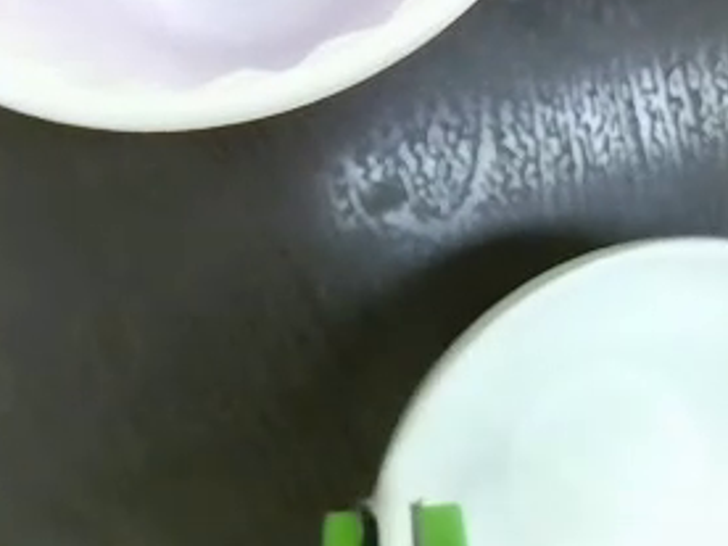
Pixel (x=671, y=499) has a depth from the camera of 0.188 m.
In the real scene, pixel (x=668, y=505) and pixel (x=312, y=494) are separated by 0.080 m, point to point.
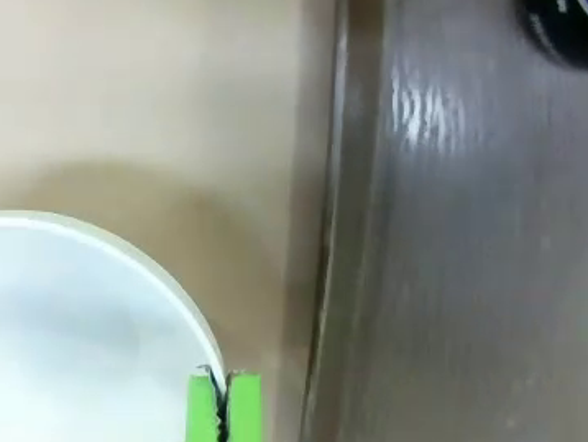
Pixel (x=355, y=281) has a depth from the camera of 0.203 m.
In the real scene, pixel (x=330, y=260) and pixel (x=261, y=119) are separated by 0.052 m, point to point.
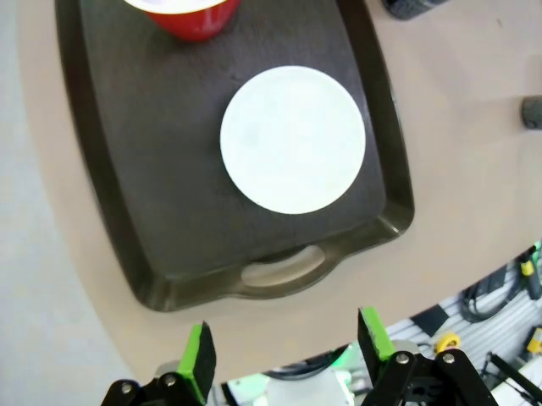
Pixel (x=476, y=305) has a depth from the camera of 0.537 m.
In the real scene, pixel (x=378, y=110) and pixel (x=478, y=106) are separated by 0.159 m, point to point.
